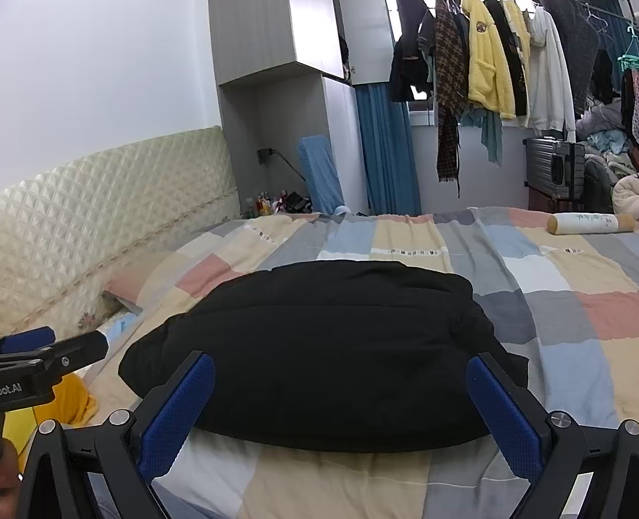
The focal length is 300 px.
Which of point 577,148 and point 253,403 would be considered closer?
point 253,403

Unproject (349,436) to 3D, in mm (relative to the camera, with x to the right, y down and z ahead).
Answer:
(29, 184, 274)

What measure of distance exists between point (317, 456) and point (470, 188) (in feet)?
8.00

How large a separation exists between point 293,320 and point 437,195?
7.604 ft

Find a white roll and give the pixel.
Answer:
(590, 224)

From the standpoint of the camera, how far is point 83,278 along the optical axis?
73.3cm

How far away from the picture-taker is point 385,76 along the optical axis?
6.361ft

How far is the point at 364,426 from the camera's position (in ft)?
0.87

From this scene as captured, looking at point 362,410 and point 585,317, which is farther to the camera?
point 585,317

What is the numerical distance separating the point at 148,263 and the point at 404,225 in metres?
0.88

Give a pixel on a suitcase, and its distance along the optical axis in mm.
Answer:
(555, 168), 1461 mm

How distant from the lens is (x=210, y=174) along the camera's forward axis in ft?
4.24

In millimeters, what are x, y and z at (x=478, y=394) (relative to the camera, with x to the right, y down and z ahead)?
(60, 51, 95)

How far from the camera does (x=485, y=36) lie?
0.99 meters

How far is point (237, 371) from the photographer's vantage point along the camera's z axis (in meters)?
0.32

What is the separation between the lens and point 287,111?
63.96 inches

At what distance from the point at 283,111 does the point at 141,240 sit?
44.59 inches

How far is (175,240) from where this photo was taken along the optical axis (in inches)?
43.50

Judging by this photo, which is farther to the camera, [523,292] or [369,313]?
[523,292]
